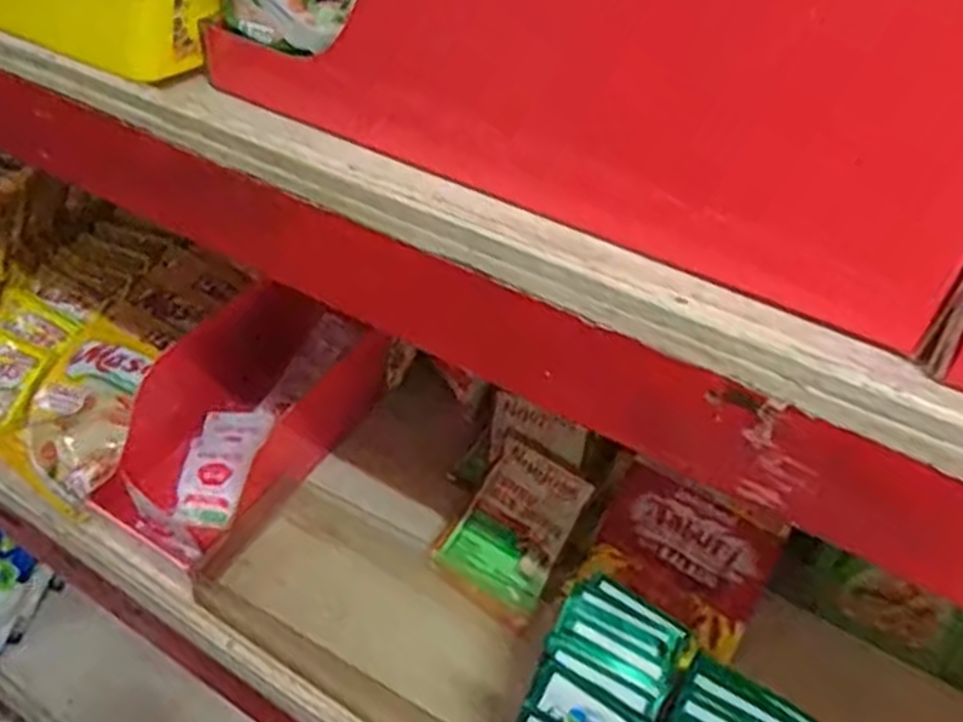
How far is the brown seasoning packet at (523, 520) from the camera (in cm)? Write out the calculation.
Edge pixels: (561, 464), (473, 597)
True size ≈ 12.0 cm
Apparent size = √((561 − 473)² + (597 − 464)²) = 159 px
Focal length ≈ 910 px
Depth = focal length × true size ÷ apparent size = 910 × 12.0 ÷ 159 = 68.7 cm
